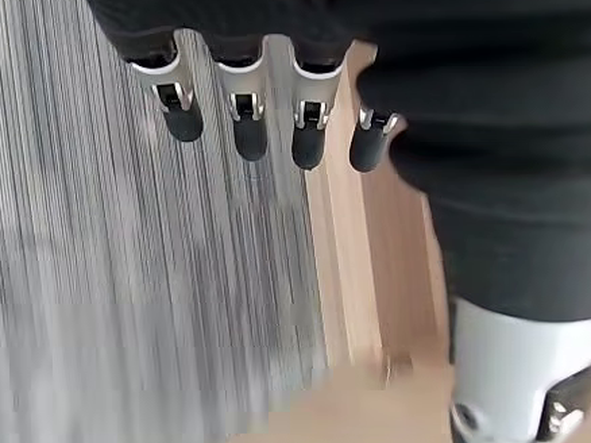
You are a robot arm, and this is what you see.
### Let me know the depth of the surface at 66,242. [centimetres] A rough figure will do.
Estimated at 56 cm.

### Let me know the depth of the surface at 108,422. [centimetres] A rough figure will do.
Estimated at 56 cm.

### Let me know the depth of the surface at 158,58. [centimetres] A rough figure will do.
Estimated at 13 cm.

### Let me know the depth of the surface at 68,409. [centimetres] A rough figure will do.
Estimated at 53 cm.

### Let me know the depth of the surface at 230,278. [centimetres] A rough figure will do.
Estimated at 74 cm.

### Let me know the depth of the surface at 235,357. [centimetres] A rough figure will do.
Estimated at 72 cm.

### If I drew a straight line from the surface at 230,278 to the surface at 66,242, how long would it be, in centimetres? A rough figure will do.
About 27 cm apart.

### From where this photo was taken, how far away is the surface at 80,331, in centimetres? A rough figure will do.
55 cm, roughly.

